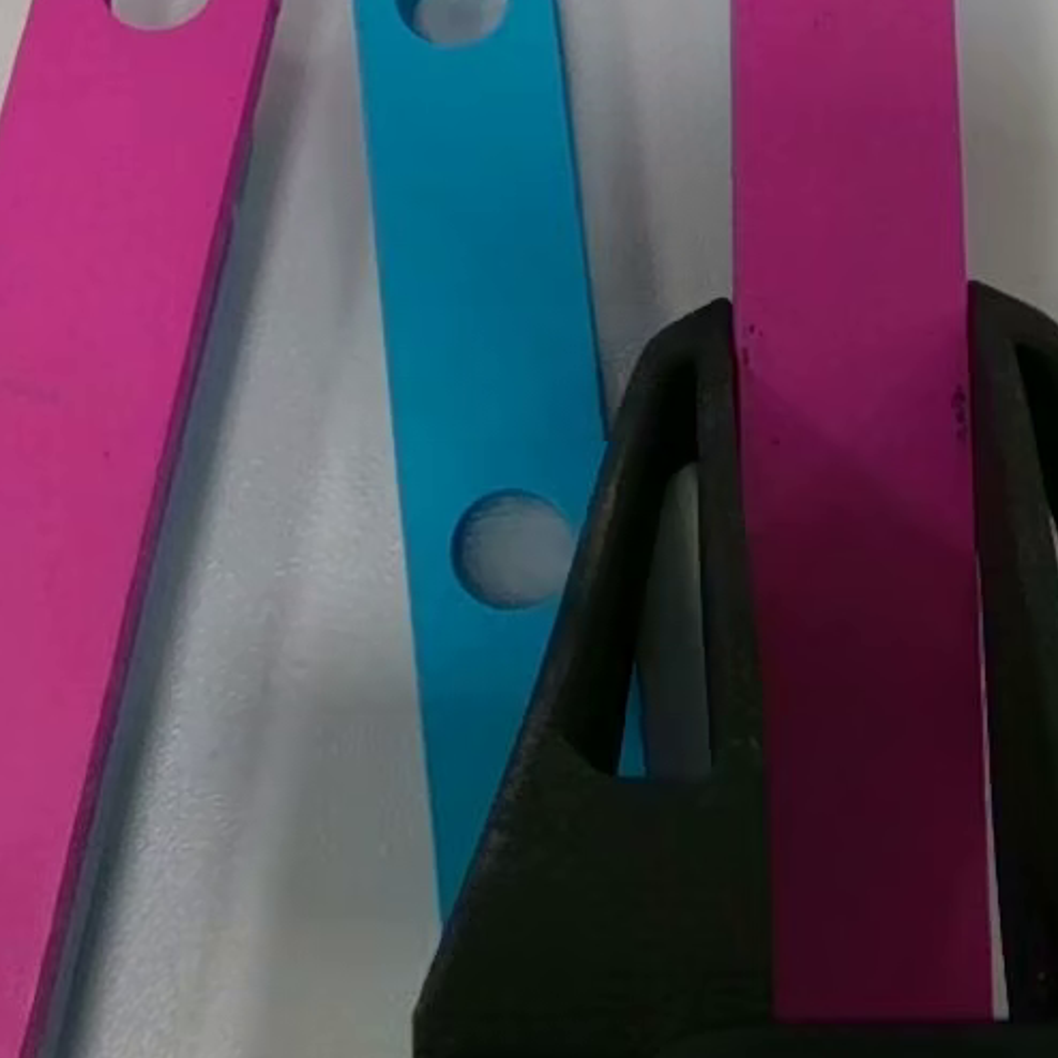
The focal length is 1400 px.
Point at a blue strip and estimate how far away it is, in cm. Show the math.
Position in the image: (495, 393)
Endpoints: (393, 417), (600, 398)
Apparent span = sqrt((600 - 393)**2 + (417 - 398)**2) = 208 px
True span ~ 1.8 cm
Distance from the camera = focal length * true span / apparent span = 1400 * 1.8 / 208 = 12.1 cm
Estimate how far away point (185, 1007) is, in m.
0.108
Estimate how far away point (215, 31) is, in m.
0.124
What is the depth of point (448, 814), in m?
0.112
